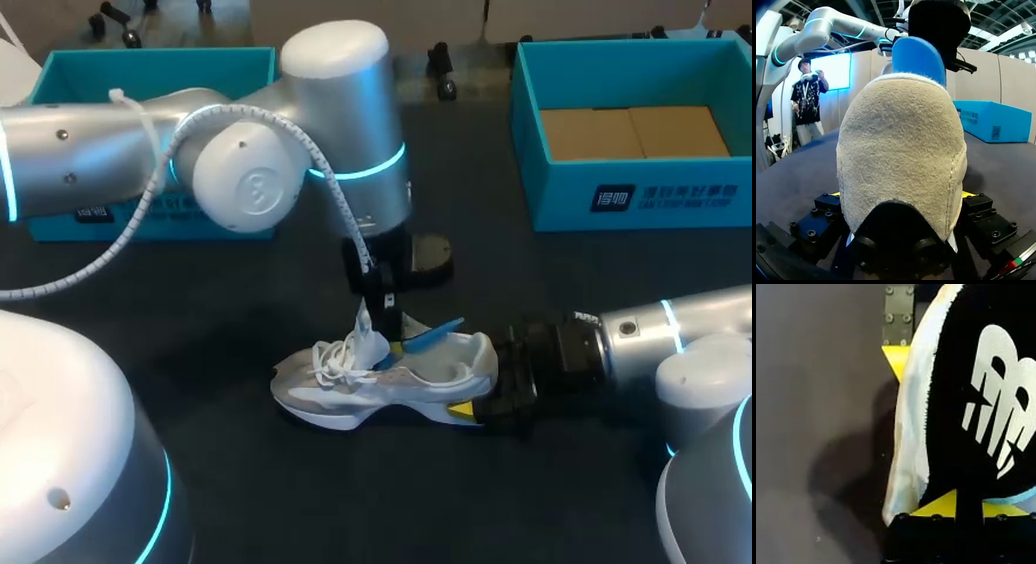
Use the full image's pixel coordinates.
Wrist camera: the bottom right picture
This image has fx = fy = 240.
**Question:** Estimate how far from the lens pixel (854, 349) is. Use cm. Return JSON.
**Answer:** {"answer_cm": 20.9}

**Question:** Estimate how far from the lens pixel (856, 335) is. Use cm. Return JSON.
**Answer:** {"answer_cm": 20.9}

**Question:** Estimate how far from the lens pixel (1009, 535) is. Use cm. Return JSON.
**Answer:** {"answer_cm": 7.3}

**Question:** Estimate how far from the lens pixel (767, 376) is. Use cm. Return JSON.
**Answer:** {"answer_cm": 21.6}

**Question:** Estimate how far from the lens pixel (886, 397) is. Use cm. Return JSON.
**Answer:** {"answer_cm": 20.3}

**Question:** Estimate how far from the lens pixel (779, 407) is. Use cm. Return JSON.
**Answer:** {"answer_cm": 21.2}

